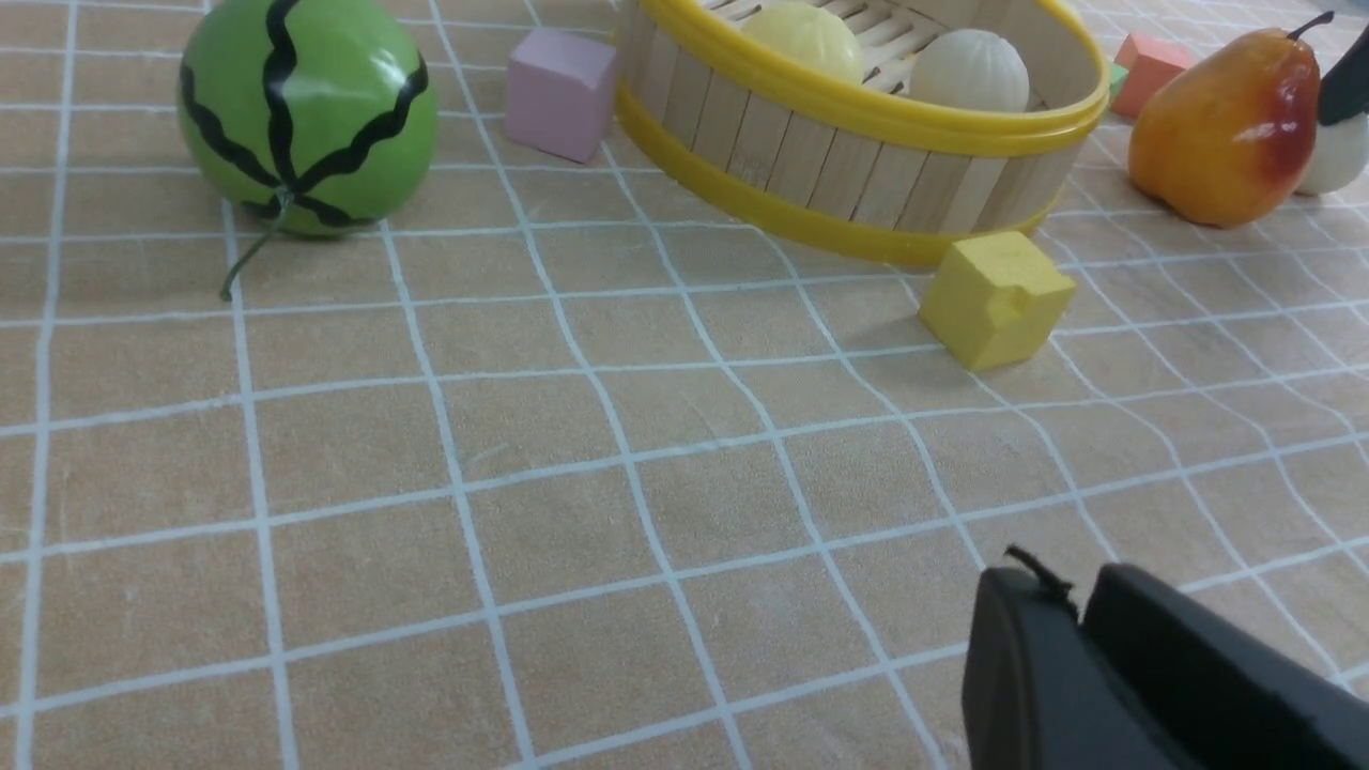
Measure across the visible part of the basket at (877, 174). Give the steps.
Real size ≈ 18.3 cm
Edge pixels: (627, 133), (1089, 133)
Size in pixels = 1089 − 627 = 462 px
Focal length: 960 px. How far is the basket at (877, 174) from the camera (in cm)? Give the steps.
Distance from the camera = focal length × real size ÷ size in pixels = 960 × 18.3 ÷ 462 = 38.0 cm
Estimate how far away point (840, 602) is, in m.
0.258
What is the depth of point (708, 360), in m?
0.313
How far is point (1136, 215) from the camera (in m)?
0.467
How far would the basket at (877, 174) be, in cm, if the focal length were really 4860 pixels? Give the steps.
Distance from the camera = focal length × real size ÷ size in pixels = 4860 × 18.3 ÷ 462 = 192.5 cm
